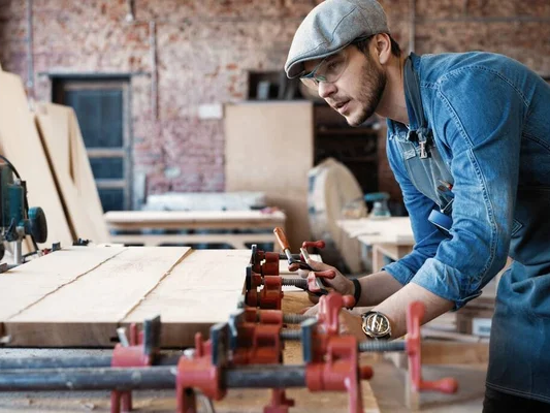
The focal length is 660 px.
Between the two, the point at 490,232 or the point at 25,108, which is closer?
the point at 490,232

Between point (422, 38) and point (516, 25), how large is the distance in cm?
100

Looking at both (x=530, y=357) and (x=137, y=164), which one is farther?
(x=137, y=164)

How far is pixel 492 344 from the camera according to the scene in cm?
166

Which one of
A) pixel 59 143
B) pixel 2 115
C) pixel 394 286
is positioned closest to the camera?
pixel 394 286

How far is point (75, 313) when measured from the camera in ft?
3.52

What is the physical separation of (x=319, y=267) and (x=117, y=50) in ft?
19.8

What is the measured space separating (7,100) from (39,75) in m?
3.96

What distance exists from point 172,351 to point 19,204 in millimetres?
1202

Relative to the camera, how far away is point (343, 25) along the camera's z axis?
1.33 metres

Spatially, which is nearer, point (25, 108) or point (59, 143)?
point (25, 108)

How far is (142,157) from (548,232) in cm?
600

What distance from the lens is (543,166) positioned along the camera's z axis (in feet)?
4.55

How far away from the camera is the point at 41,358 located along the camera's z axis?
2.99 feet

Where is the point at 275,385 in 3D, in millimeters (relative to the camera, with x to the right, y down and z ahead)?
(0, 229, 839)

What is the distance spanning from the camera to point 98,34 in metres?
7.03

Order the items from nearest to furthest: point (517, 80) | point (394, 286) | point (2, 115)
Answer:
point (517, 80)
point (394, 286)
point (2, 115)

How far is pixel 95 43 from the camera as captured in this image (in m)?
7.02

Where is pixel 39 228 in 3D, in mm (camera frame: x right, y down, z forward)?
(-790, 75, 2211)

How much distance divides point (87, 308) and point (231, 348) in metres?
0.34

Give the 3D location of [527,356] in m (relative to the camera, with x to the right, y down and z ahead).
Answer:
(0.59, 0.35, 1.54)

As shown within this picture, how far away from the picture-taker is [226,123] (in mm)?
6777

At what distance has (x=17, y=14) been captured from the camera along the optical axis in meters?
7.10
